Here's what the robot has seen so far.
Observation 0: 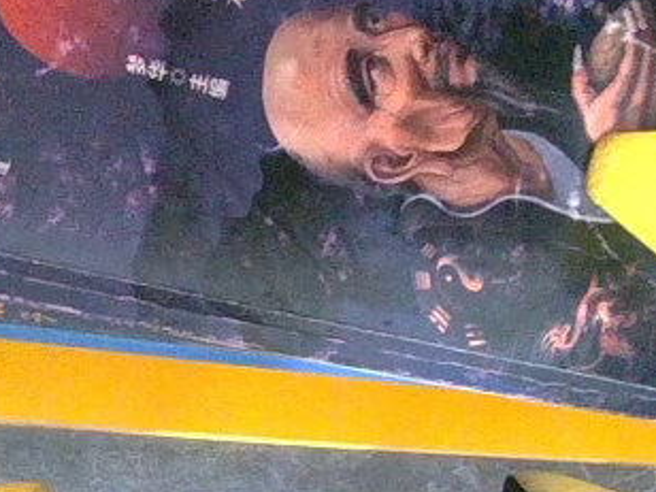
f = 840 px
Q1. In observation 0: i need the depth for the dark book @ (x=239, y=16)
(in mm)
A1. The dark book @ (x=239, y=16) appears at a camera distance of 172 millimetres.

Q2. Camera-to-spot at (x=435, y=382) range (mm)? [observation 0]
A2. Along the camera's viewing axis, the spot at (x=435, y=382) is 186 millimetres out.

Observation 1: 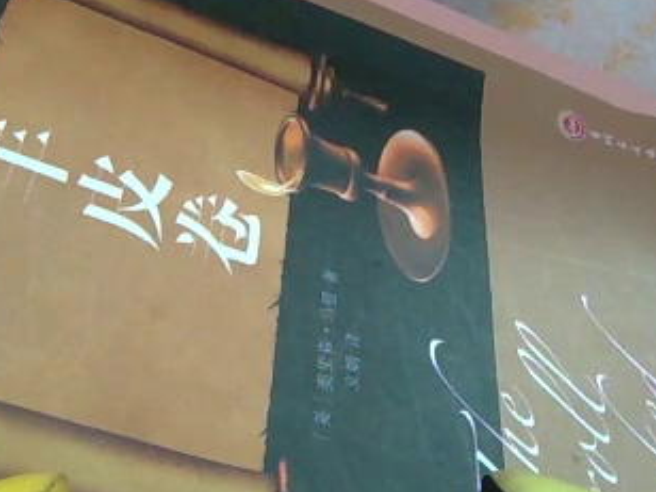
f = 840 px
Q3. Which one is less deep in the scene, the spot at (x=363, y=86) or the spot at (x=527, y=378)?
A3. Between the spot at (x=363, y=86) and the spot at (x=527, y=378), the one that comes first in depth is the spot at (x=527, y=378).

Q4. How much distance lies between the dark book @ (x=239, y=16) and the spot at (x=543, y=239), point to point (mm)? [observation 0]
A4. Taking depth into account, the dark book @ (x=239, y=16) and the spot at (x=543, y=239) are 86 millimetres apart.

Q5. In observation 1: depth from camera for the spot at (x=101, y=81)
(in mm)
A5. The camera sees the spot at (x=101, y=81) at a depth of 165 millimetres.

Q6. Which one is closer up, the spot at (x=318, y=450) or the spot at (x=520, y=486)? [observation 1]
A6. Weighing the spot at (x=318, y=450) against the spot at (x=520, y=486) for camera distance, the nearer is the spot at (x=520, y=486).

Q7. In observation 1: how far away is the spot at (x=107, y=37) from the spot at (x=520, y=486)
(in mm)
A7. As the crow flies, the spot at (x=520, y=486) to the spot at (x=107, y=37) is 128 millimetres.

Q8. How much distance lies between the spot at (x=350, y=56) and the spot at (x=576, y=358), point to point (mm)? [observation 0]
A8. The distance of the spot at (x=350, y=56) from the spot at (x=576, y=358) is about 86 millimetres.

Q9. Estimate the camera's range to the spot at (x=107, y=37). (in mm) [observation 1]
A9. The spot at (x=107, y=37) sits 173 millimetres from the camera.

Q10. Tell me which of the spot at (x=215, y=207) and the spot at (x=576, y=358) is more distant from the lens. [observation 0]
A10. Between the spot at (x=215, y=207) and the spot at (x=576, y=358), the greater distance from the camera belongs to the spot at (x=576, y=358).

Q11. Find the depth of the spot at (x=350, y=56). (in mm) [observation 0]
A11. The spot at (x=350, y=56) has a depth from the camera of 181 millimetres.

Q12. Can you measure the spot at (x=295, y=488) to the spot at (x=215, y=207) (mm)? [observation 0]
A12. The 3D distance between the spot at (x=295, y=488) and the spot at (x=215, y=207) comes to 229 millimetres.

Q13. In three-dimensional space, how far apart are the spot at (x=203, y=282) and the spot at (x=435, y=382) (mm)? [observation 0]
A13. The Euclidean distance from the spot at (x=203, y=282) to the spot at (x=435, y=382) measures 57 millimetres.

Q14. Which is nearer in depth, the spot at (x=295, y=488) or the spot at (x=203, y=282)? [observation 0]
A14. In the comparison between the spot at (x=295, y=488) and the spot at (x=203, y=282), the closer to the camera is the spot at (x=203, y=282).

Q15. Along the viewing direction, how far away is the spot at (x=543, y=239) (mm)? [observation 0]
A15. From the lens, the spot at (x=543, y=239) is about 197 millimetres away.

